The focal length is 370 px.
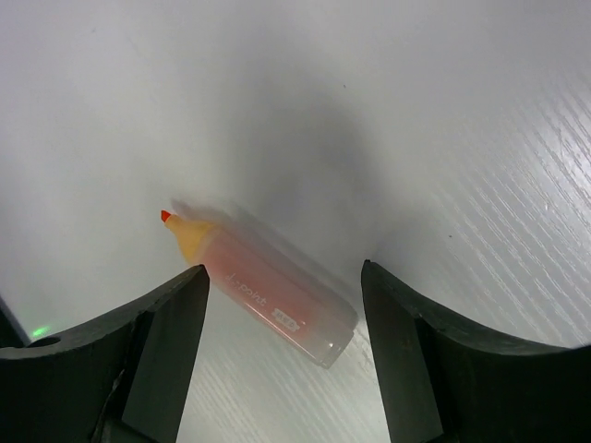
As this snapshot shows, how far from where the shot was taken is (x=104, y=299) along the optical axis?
0.677ft

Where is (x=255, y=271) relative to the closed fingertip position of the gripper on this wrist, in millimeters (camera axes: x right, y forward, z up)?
(-13, 11, -2)

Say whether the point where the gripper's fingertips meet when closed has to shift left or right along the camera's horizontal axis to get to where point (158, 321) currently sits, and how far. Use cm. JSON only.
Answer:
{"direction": "left", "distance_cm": 3.2}

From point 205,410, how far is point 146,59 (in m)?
0.180

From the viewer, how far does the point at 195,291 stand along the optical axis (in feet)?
0.432

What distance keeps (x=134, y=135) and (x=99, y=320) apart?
0.374 feet

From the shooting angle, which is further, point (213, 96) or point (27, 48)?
point (27, 48)

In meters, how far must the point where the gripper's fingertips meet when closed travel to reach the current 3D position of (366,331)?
0.044

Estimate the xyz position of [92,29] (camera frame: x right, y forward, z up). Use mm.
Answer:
(-99, 174, 94)

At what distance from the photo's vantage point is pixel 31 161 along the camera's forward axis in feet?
0.675

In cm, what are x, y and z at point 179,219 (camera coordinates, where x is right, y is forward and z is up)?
(-5.5, 17.2, 0.2)

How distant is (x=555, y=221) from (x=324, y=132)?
0.088 m

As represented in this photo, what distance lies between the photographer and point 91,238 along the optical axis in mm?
201

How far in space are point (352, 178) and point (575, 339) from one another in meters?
0.098

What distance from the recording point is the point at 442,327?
0.082 m

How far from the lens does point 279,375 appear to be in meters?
0.175

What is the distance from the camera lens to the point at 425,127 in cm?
13.1

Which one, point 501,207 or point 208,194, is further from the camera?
point 208,194

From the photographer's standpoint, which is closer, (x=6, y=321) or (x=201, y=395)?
(x=201, y=395)

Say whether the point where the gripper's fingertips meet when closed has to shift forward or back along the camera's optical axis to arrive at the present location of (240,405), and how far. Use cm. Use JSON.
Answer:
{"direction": "forward", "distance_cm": 3.8}

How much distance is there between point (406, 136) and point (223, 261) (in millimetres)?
91

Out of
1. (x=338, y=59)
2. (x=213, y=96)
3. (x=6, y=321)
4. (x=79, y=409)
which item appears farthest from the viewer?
(x=6, y=321)

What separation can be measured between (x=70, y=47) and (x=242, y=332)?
6.54 inches

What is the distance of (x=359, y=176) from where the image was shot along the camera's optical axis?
14.3 centimetres

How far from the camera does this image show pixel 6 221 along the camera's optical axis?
223 mm

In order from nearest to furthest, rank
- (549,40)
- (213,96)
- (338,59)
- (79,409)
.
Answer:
(79,409)
(549,40)
(338,59)
(213,96)

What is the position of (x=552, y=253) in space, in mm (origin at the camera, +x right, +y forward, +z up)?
(88, 125, -10)
